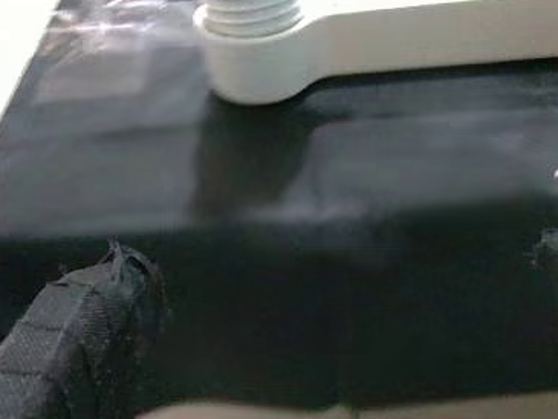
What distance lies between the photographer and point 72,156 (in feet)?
0.75

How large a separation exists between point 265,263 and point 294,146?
1.81 inches

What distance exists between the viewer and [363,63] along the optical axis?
22.9 cm

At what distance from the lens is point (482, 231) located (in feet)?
0.61

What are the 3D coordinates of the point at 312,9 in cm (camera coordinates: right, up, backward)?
(1.2, 7.1, -22.0)

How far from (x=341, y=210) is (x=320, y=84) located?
64 mm

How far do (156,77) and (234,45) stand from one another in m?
0.05

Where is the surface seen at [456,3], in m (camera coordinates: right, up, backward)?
(0.063, 0.073, -0.217)

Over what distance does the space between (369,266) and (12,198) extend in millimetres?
124

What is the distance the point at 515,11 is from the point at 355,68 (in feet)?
0.20

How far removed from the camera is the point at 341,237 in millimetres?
189

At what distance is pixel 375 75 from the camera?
23.5cm

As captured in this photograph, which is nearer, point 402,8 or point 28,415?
point 28,415

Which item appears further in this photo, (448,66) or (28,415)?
(448,66)

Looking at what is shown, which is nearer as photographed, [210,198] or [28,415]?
[28,415]

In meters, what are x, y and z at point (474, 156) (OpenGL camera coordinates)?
(0.065, 0.017, -0.201)

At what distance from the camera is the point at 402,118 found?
21.6 centimetres

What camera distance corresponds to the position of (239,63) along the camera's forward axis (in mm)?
222

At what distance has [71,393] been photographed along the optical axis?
71 mm

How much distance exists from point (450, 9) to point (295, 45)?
57 mm

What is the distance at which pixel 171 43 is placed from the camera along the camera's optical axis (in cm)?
27.1
